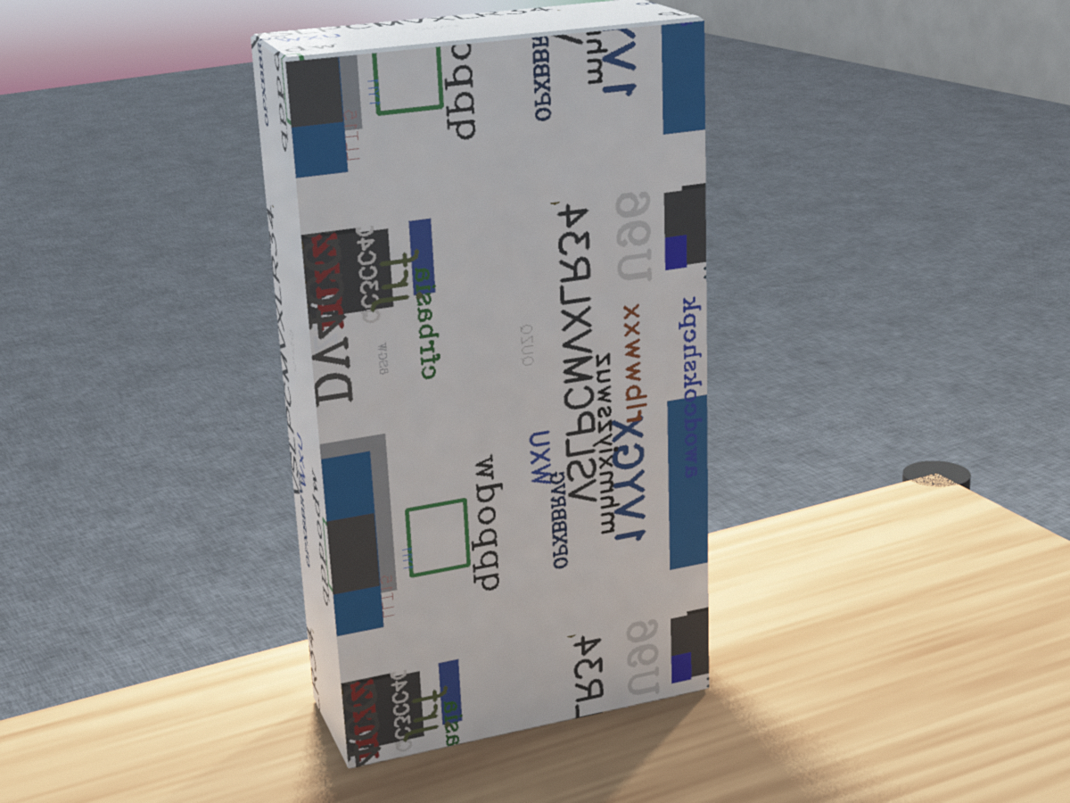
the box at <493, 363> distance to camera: 15.5 inches
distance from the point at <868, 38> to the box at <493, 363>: 164.9 inches
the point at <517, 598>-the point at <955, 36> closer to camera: The point at <517, 598>
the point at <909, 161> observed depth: 135.6 inches
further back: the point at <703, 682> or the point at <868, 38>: The point at <868, 38>
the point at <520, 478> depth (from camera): 15.9 inches
